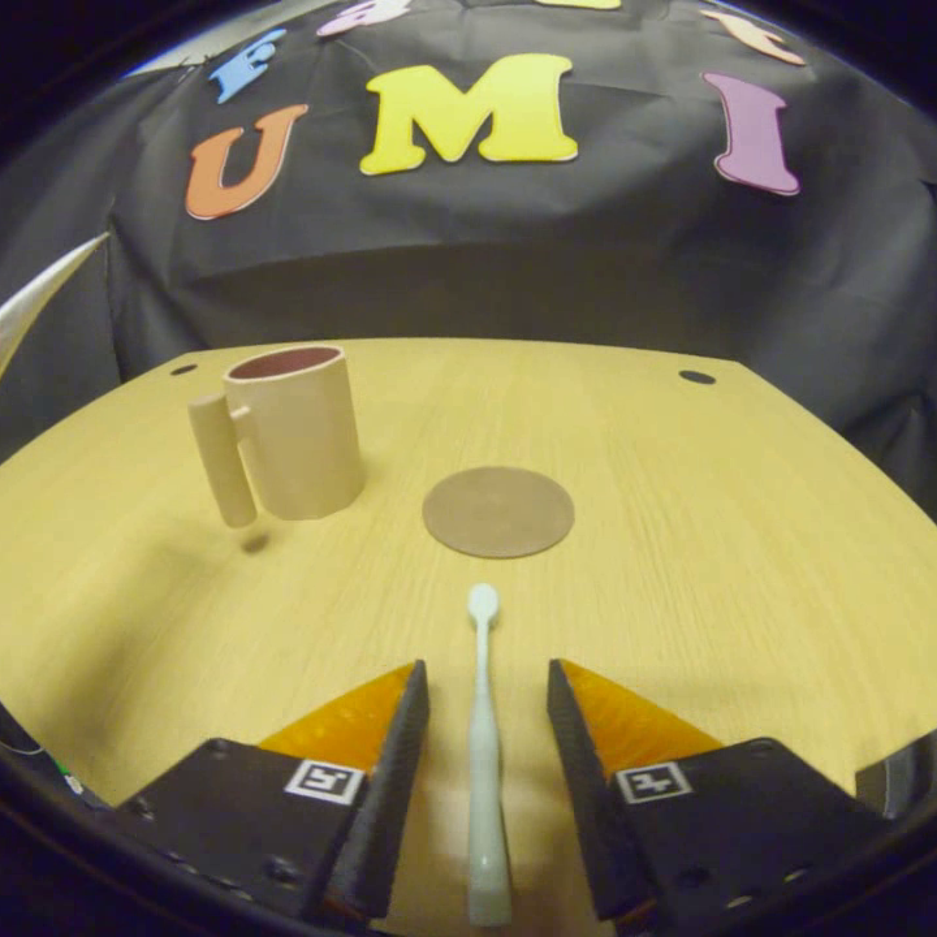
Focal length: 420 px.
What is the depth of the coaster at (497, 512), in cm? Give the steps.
Real size ≈ 9.3 cm
Edges: (422, 512), (574, 512)
Apparent size = 574 - 422 = 152 px
Distance from the camera = focal length * real size / apparent size = 420 * 9.3 / 152 = 25.7 cm
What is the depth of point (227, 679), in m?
0.140
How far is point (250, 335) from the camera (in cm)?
68.4
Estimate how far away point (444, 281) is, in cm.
59.9
